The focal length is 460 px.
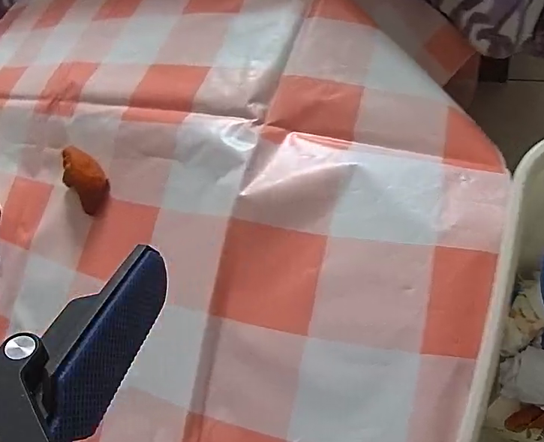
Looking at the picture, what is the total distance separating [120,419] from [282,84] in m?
0.240

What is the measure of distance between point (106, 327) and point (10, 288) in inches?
11.24

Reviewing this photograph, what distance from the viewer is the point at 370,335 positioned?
0.726 ft

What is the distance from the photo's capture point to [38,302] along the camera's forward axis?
0.999ft

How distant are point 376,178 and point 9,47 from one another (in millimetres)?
449

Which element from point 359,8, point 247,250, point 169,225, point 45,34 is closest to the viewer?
point 247,250

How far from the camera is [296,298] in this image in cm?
24.1

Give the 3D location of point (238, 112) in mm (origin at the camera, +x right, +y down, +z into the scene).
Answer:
(-22, -69, 295)

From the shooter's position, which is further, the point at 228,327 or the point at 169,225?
the point at 169,225

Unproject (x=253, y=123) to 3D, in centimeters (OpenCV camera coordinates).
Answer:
(-1.2, -6.1, 28.9)

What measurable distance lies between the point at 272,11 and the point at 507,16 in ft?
0.633

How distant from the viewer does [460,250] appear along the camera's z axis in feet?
0.728

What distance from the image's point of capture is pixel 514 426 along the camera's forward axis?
0.356 m

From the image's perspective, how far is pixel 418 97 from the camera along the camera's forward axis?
0.921 ft

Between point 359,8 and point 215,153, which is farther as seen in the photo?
point 359,8

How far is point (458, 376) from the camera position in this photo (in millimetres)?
199

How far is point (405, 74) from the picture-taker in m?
0.289

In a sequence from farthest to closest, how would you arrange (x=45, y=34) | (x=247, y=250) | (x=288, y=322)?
(x=45, y=34) > (x=247, y=250) > (x=288, y=322)

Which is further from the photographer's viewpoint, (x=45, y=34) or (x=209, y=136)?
(x=45, y=34)

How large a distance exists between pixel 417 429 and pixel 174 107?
0.819ft

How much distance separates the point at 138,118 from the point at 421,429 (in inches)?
10.44

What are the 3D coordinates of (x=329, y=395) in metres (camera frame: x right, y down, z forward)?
(0.025, 0.087, 0.218)

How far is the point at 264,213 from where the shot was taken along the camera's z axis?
26.1cm
